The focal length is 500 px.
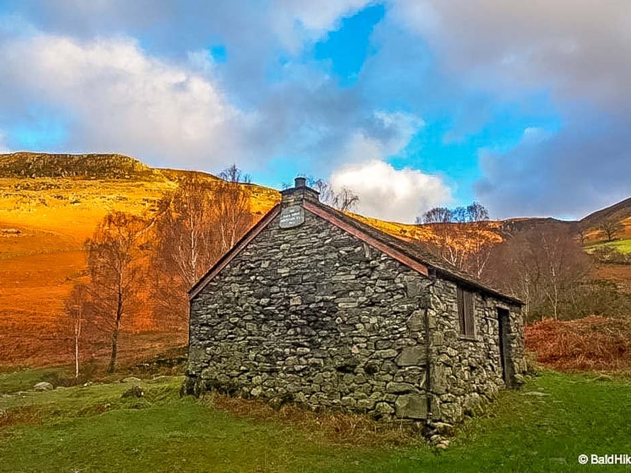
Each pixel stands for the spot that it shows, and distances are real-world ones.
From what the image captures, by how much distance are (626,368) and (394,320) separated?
45.5ft

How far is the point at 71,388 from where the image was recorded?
24.1 m

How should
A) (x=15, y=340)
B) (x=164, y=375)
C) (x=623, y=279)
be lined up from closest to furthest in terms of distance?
(x=164, y=375) < (x=15, y=340) < (x=623, y=279)

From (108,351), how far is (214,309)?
24.5 meters

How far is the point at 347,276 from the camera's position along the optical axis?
1437 cm

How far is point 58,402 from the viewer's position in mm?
18771

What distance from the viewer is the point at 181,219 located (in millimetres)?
33893

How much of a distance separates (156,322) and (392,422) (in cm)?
3049

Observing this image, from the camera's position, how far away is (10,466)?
34.6ft

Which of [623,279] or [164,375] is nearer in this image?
[164,375]

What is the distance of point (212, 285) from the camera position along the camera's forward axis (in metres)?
17.4

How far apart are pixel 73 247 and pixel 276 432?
6388 centimetres

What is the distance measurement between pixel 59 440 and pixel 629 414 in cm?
1483

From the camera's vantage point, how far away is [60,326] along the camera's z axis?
40.9 meters

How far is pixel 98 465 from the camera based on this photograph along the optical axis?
1038cm

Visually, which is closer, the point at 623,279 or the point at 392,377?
the point at 392,377

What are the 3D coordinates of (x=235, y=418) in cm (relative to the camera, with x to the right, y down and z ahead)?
(-227, 515, 1423)

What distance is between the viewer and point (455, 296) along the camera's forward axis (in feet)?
46.5

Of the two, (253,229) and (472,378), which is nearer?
(472,378)

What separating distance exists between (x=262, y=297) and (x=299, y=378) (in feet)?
9.47

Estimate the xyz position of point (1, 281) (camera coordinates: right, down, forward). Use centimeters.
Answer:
(-3375, 479, 5427)

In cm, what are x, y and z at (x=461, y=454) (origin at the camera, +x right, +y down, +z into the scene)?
(305, 454, 1045)

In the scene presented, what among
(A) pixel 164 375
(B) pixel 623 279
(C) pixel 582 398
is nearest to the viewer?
(C) pixel 582 398
